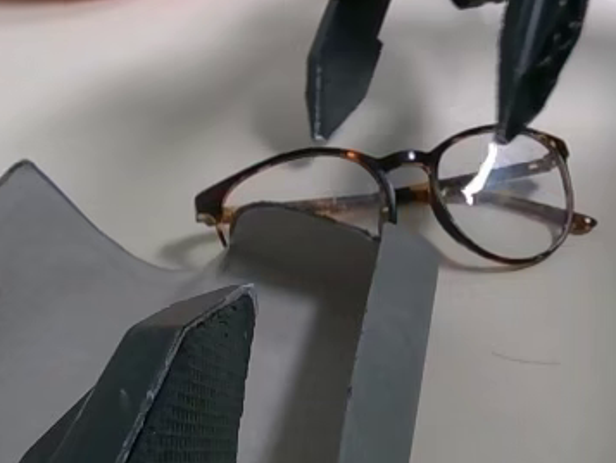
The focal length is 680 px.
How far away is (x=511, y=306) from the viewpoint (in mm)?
192

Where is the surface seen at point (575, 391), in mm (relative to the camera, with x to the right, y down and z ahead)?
(69, 41, 168)

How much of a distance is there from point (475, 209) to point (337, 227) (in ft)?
0.19

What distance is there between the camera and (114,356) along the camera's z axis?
0.08m

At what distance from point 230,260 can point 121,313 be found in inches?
1.34

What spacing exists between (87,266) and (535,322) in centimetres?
12.8

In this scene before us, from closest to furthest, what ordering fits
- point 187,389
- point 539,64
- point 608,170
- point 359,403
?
1. point 187,389
2. point 359,403
3. point 539,64
4. point 608,170

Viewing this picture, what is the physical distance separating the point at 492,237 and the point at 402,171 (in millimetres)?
41

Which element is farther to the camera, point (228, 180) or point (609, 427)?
point (228, 180)

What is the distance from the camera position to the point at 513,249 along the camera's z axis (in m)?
0.21

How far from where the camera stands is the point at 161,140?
10.18 inches

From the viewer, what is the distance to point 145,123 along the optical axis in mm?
268

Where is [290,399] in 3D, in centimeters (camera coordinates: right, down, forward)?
(-0.4, 4.1, 16.8)

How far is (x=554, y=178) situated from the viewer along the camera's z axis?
0.24 meters

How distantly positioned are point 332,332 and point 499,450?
54 mm

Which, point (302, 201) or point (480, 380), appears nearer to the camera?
point (480, 380)

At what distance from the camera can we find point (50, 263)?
0.20 meters

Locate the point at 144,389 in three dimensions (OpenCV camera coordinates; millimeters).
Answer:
(-16, 16, 70)

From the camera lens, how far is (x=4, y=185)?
0.642 ft

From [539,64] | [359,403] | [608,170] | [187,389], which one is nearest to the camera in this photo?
[187,389]

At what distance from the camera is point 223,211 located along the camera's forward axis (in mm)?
209
